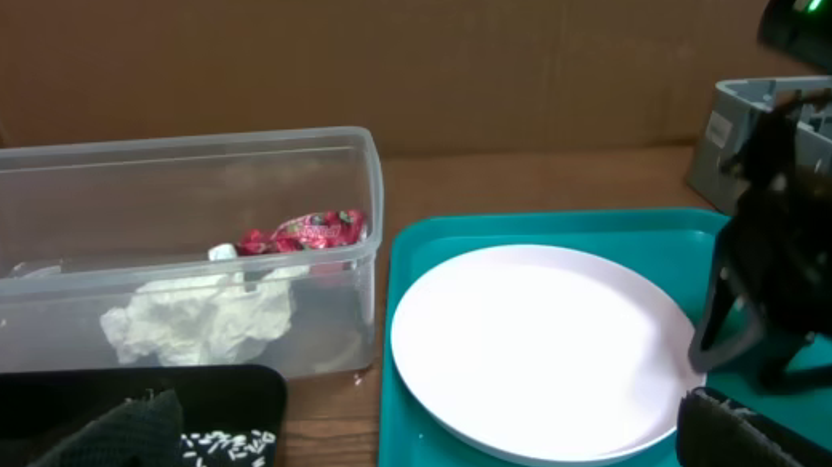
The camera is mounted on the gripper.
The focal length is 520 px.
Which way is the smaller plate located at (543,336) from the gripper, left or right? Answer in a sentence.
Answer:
Measured against the claw, the smaller plate located at (543,336) lies right.
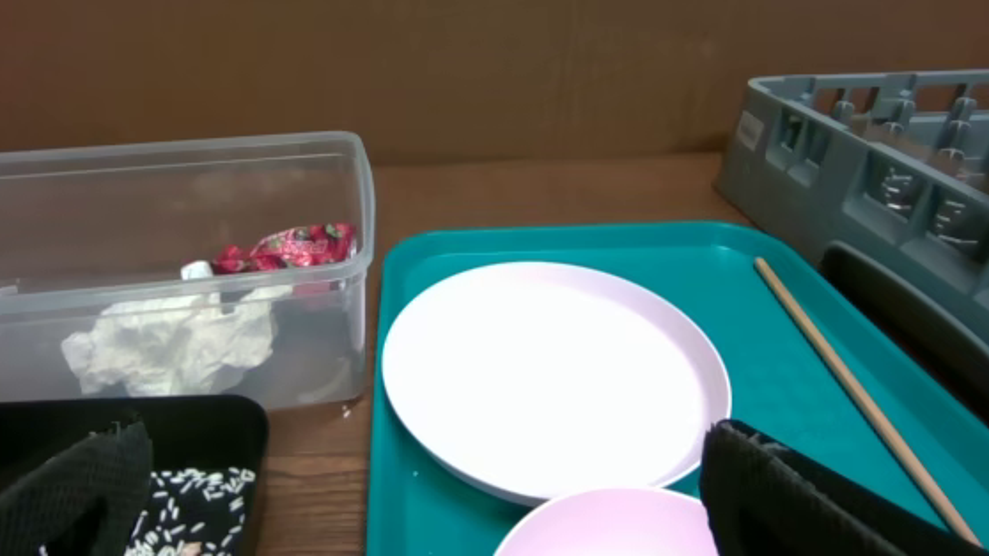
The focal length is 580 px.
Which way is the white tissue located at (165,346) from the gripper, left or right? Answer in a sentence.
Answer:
Measured against the claw, the white tissue located at (165,346) lies left.
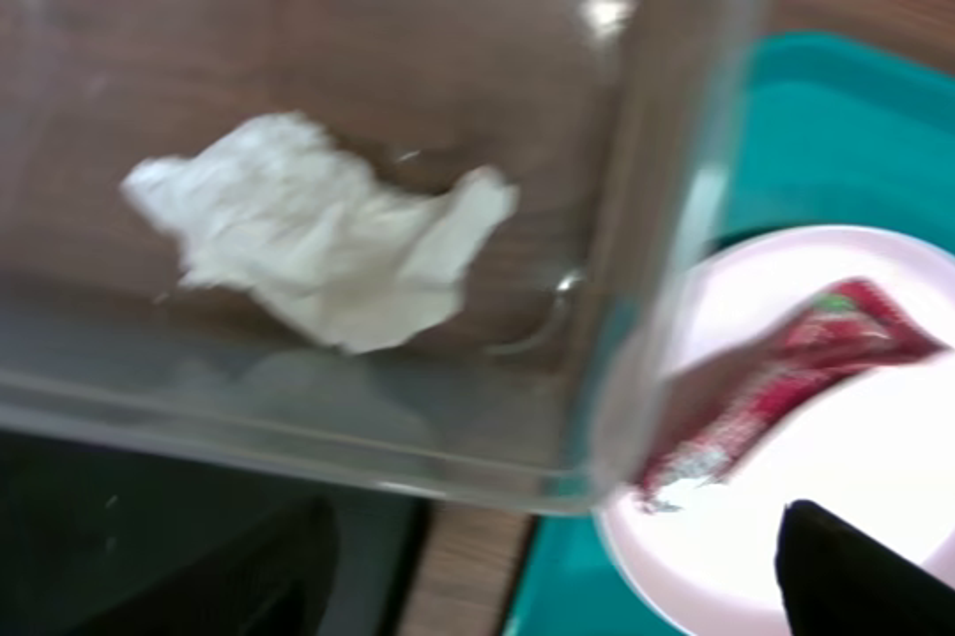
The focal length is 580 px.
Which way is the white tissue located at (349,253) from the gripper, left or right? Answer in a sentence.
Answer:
Measured against the claw, the white tissue located at (349,253) lies left.
